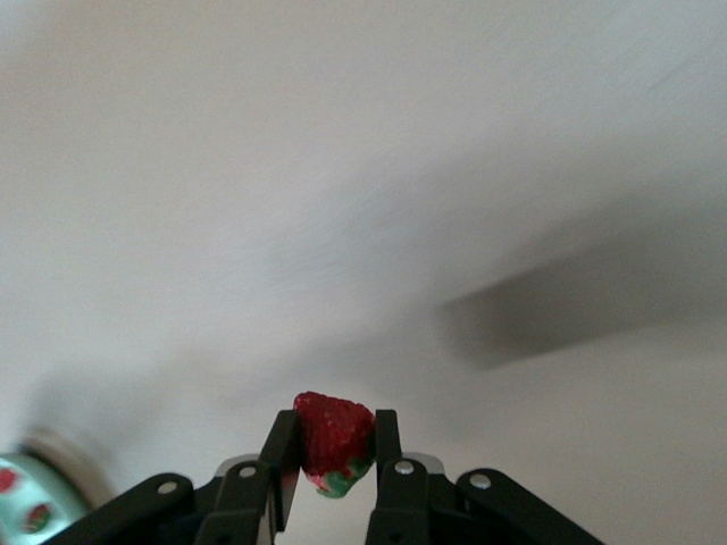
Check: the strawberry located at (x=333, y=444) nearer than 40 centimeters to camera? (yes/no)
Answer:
Yes
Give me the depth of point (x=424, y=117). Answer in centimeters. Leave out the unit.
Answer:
17.7
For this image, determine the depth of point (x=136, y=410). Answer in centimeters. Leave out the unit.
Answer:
35.2
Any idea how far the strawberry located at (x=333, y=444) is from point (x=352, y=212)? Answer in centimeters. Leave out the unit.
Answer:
10.4
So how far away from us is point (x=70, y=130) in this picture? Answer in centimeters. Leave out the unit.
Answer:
27.4
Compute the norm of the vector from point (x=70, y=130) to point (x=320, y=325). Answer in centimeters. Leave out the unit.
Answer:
20.4
